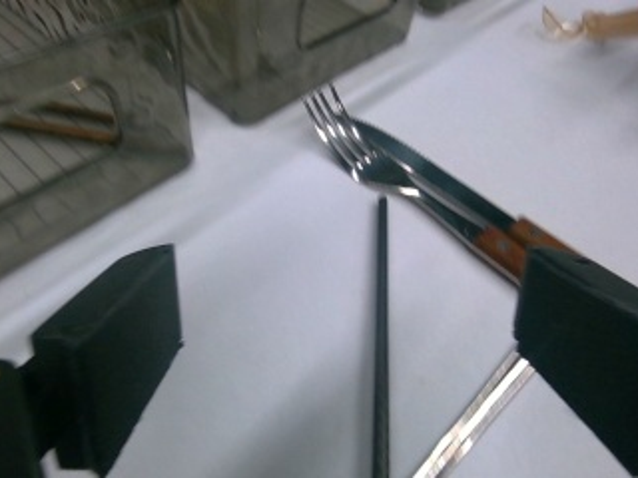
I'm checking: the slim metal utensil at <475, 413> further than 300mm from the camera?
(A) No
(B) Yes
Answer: A
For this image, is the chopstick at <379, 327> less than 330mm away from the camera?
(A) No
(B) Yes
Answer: B
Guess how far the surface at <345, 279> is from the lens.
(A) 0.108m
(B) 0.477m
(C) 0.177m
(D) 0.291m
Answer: C
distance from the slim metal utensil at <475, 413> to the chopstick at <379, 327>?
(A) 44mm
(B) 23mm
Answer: A
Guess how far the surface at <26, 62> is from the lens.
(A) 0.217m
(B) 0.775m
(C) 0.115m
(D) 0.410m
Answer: C
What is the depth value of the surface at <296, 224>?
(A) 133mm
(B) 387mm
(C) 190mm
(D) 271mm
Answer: C
